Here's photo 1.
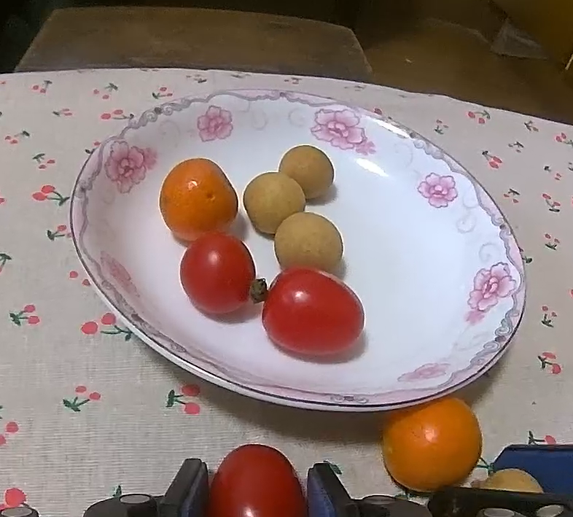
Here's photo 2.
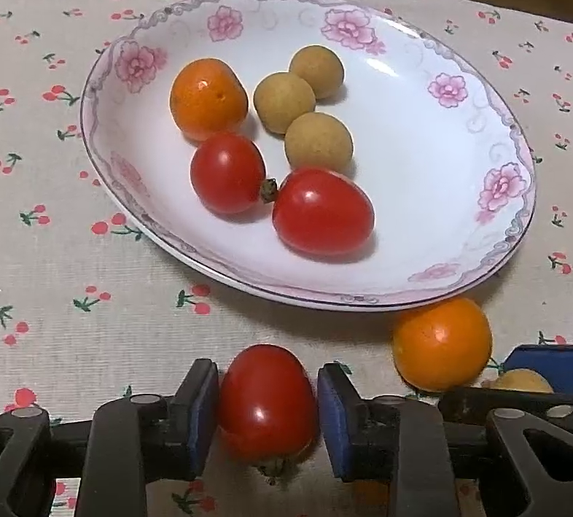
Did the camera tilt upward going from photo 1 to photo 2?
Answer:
no
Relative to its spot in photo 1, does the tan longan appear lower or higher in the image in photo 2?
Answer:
higher
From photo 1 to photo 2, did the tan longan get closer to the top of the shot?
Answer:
yes
